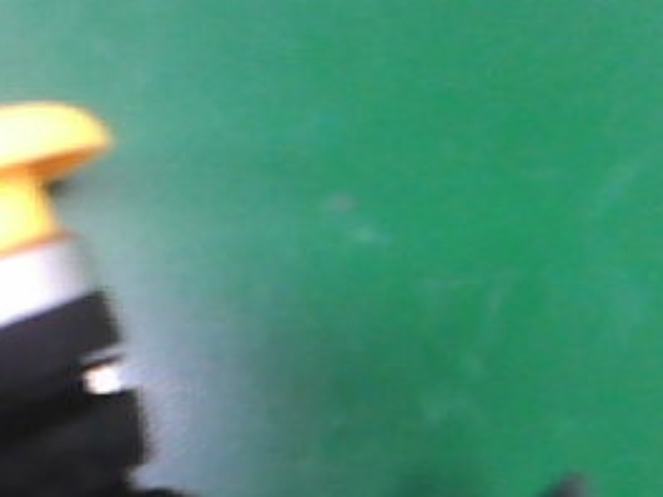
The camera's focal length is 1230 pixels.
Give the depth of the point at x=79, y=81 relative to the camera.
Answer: 14.4cm
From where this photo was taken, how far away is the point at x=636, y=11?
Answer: 17.0cm
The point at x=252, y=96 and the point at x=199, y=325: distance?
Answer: 2.9cm
